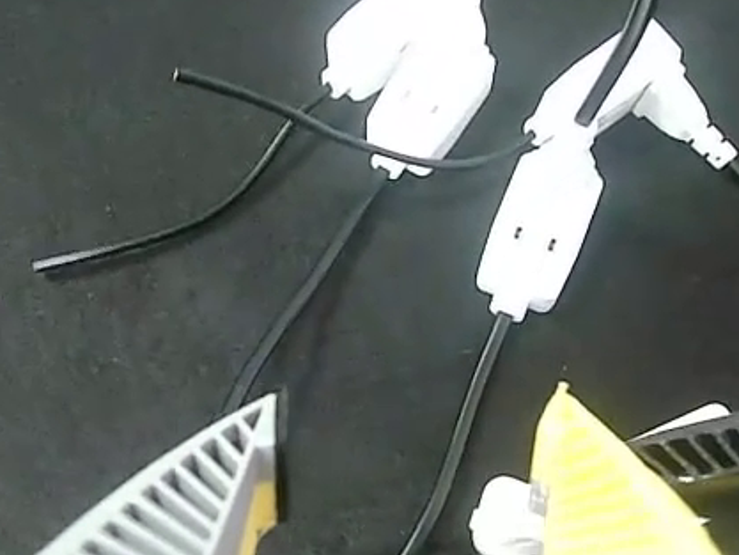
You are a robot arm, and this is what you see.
Where along the depth axis is the spot at pixel <502, 210>, counting from the camera, in cm? Leave out the unit.
=> 27.9
Tell me the distance from the viewpoint to the spot at pixel <273, 130>. Give it in cm. Leave out the unit.
=> 30.9
need distance the spot at pixel <502, 210> to the spot at pixel <114, 451>
Give it in cm. Leave out the unit.
=> 15.4
The spot at pixel <78, 273> from the spot at pixel <559, 380>, distance, in cm? Leave out the unit.
=> 17.3
Compare the depth of the spot at pixel <114, 451> and the spot at pixel <52, 149>. Which is farther?
=> spot at pixel <52, 149>
Not the pixel distance, the real one: how far is the spot at pixel <273, 130> from the spot at pixel <738, 325>, in cm? Leave out the unit.
=> 18.0
